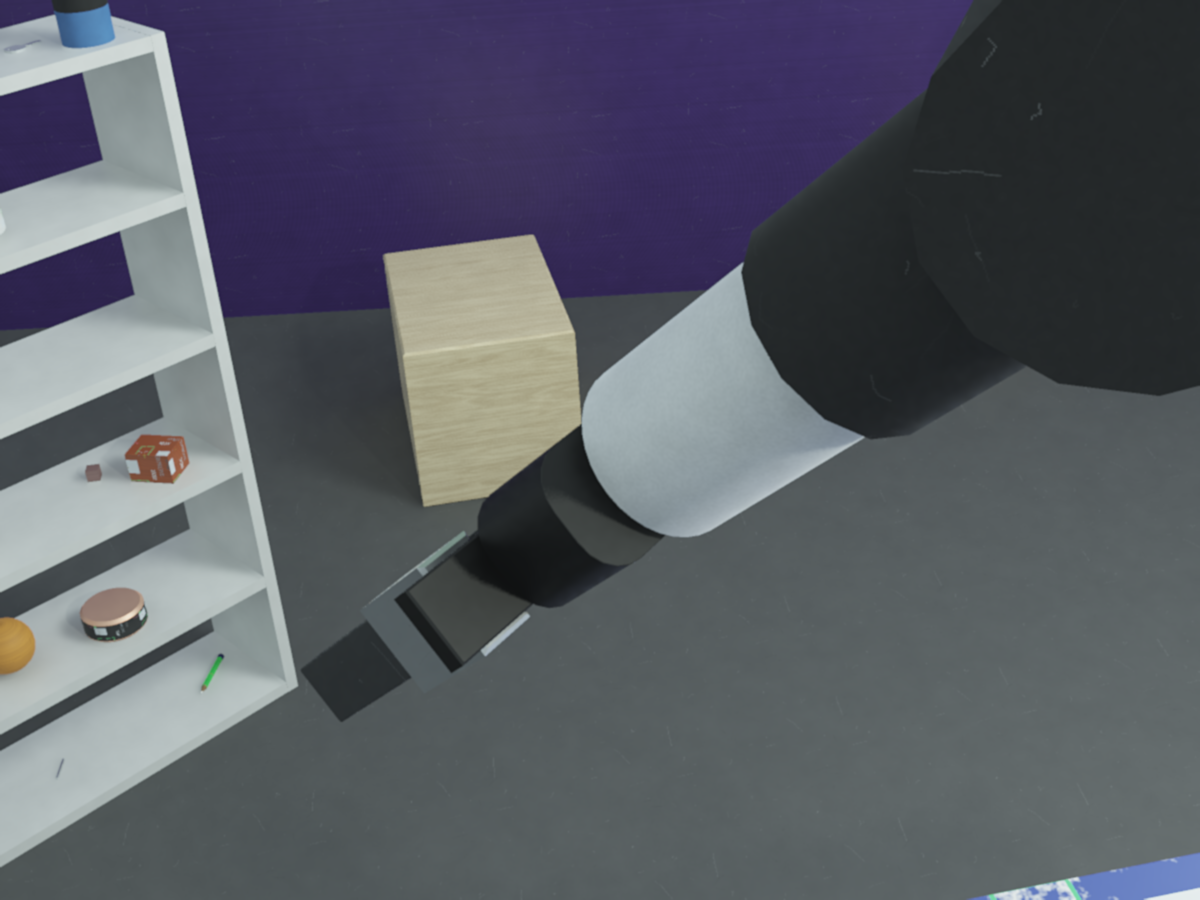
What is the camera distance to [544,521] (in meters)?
0.310

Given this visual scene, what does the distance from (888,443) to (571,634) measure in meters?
0.771

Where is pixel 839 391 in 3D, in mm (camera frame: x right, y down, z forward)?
(41, -10, 264)

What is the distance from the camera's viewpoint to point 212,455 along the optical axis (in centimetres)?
209.1

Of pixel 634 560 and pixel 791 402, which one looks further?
pixel 634 560

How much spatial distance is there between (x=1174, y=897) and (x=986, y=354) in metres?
0.526

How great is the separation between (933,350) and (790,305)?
0.026 meters

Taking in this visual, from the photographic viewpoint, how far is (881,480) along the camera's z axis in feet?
8.805

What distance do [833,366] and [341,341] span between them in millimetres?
3074

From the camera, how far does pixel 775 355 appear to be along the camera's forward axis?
26.7cm

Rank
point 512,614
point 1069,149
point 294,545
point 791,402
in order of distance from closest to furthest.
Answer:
point 1069,149, point 791,402, point 512,614, point 294,545

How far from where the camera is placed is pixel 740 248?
3332 mm

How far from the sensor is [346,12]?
10.030ft

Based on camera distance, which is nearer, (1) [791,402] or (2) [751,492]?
(1) [791,402]

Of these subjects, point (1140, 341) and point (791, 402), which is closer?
point (1140, 341)

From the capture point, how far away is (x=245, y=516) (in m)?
2.134

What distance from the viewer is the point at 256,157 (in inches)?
126.42

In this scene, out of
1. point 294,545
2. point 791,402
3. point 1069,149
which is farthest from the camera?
point 294,545

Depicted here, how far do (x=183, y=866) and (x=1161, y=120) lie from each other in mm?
1982

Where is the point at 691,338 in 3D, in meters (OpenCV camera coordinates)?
(0.017, -0.021, 0.289)

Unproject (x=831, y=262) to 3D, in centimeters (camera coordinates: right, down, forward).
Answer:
(3.8, -3.1, 25.3)

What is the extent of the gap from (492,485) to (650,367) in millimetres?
2405

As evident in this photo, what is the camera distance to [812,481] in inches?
106.05
